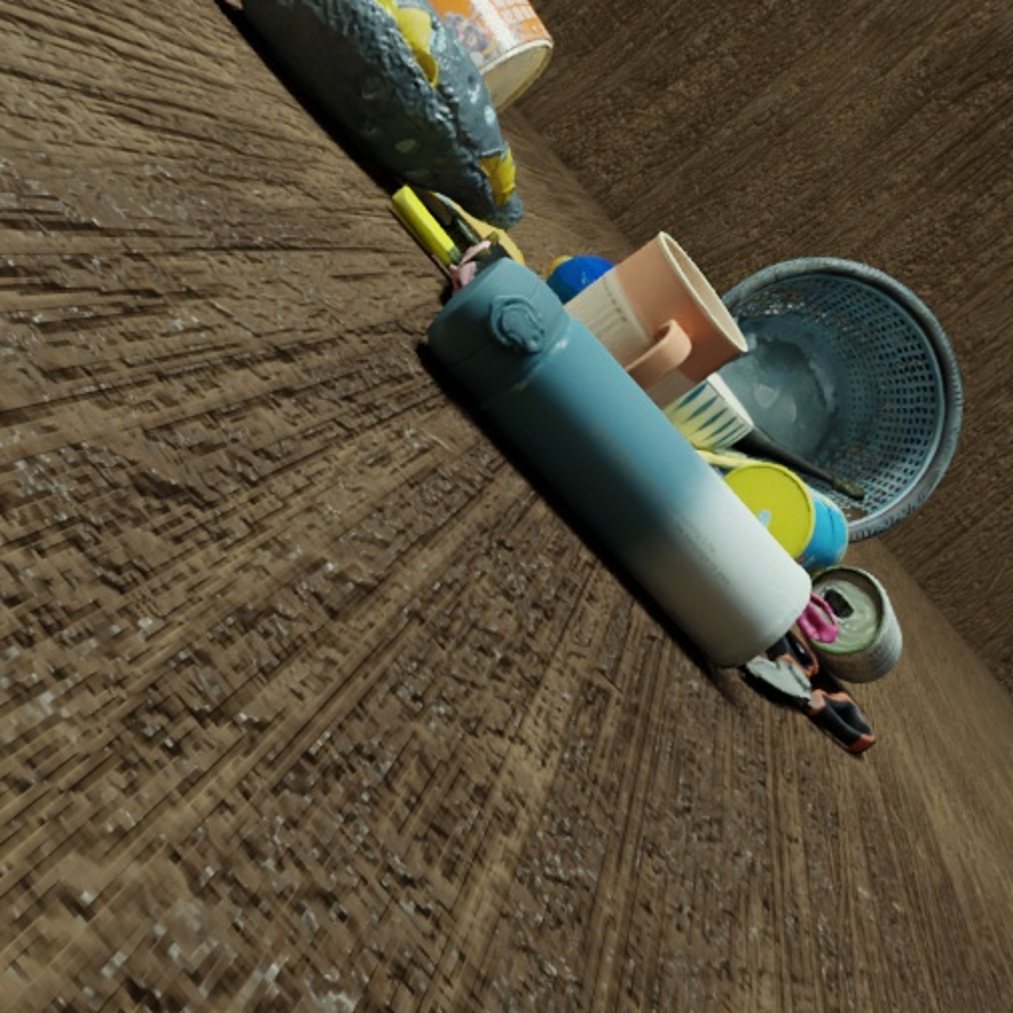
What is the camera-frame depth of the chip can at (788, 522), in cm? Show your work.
Opposite edges: (750, 461), (839, 563)
True span parallel to the image plane ≈ 9.6 cm
Apparent span = √((839 - 750)² + (563 - 461)²) = 135 px
Focal length ≈ 1840 px
Distance from the camera = focal length × true span / apparent span = 1840 × 9.6 / 135 = 130.8 cm
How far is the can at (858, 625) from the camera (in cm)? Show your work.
Opposite edges: (857, 567), (857, 683)
True span parallel to the image plane ≈ 7.5 cm
Apparent span = 683 - 567 = 116 px
Distance from the camera = focal length × true span / apparent span = 1840 × 7.5 / 116 = 119.0 cm
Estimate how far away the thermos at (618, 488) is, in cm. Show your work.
Opposite edges: (459, 293), (777, 644)
True span parallel to the image plane ≈ 22.0 cm
Apparent span = √((777 - 459)² + (644 - 293)²) = 474 px
Distance from the camera = focal length × true span / apparent span = 1840 × 22.0 / 474 = 85.4 cm
